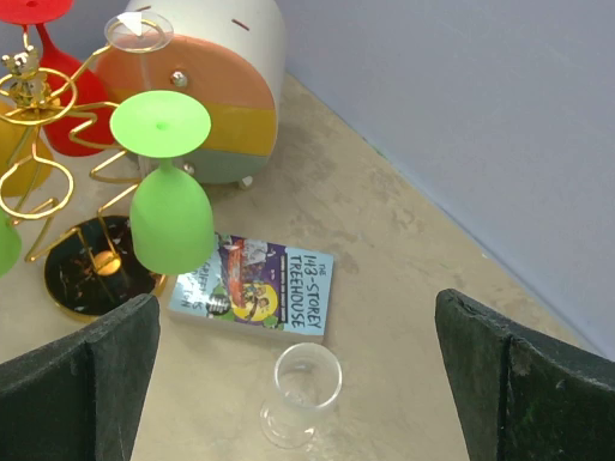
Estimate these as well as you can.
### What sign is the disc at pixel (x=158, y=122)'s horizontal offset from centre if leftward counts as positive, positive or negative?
Positive

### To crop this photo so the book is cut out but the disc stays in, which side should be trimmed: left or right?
Right

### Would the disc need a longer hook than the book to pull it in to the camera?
No

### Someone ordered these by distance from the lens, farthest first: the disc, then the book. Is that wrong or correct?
Wrong

